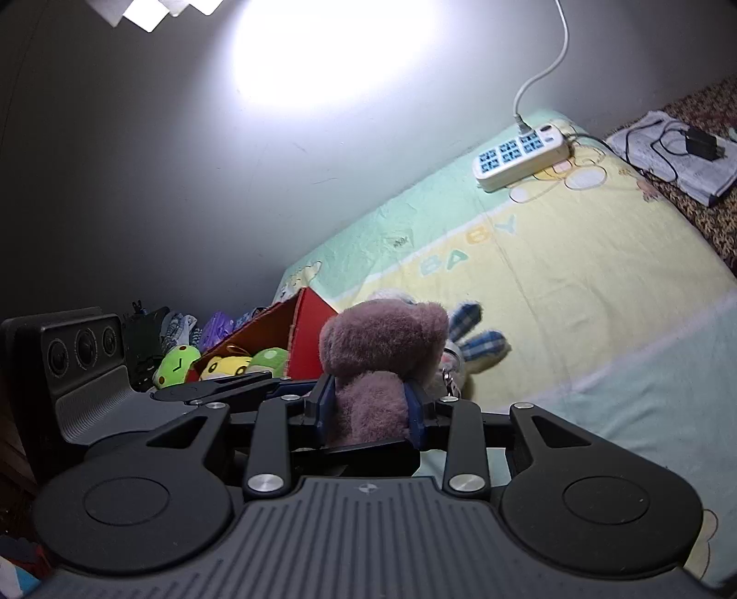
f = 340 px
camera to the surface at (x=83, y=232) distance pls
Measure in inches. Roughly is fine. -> approx. 33 in
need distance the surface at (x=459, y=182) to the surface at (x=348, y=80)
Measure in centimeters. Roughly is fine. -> approx. 30 cm
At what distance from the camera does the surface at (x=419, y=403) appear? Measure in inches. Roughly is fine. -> approx. 4 in
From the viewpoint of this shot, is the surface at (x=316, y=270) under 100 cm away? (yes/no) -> yes
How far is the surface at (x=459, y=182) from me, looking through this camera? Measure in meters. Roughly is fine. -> approx. 0.60 m
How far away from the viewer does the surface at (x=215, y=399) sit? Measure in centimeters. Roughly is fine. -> approx. 17 cm
